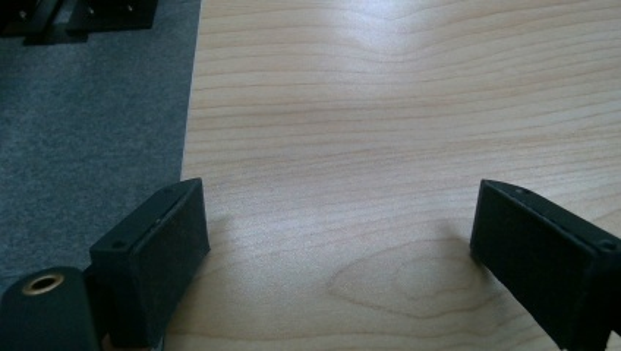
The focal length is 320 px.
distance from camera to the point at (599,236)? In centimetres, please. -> 6.0 cm
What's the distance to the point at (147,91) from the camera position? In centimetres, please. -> 100.7 cm
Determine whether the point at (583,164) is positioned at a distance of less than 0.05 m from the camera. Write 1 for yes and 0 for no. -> 0
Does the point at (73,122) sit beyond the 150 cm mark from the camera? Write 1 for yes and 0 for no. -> 0
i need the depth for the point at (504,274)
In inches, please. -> 3.0 in
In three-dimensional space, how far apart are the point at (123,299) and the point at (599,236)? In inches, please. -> 3.6 in
